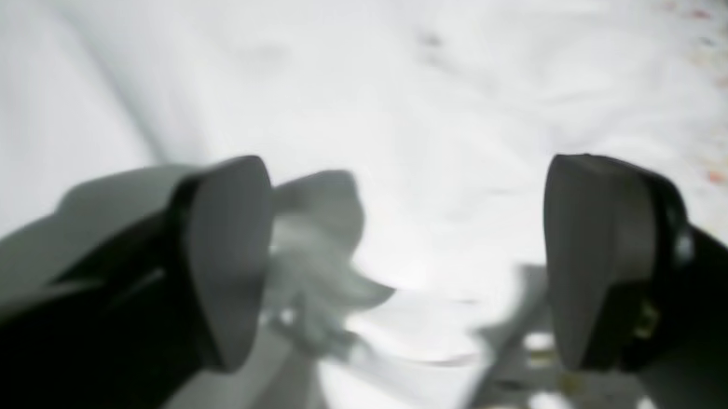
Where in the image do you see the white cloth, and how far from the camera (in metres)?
(393, 56), 0.217 metres

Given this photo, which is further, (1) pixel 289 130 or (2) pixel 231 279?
(1) pixel 289 130

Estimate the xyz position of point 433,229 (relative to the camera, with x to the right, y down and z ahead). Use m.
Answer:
(0.029, 0.011, 0.207)

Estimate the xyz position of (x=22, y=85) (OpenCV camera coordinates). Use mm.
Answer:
(-100, -35, 163)

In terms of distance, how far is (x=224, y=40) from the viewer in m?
0.190

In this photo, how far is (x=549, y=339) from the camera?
0.218 m

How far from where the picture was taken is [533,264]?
223 mm

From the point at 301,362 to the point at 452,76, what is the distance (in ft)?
0.453

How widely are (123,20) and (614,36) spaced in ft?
0.814

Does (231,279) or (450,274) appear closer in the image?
(231,279)

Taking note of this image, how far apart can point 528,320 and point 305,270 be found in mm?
103

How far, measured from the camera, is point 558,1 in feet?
0.881

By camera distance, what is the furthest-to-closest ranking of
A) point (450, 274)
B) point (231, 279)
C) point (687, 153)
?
point (687, 153)
point (450, 274)
point (231, 279)

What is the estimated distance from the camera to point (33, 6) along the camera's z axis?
0.168 metres

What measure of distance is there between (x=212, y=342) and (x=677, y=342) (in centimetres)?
7.2

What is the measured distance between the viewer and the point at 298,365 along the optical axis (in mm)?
177

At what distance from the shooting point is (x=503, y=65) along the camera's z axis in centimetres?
24.1

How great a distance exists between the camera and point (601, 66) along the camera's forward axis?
10.68 inches
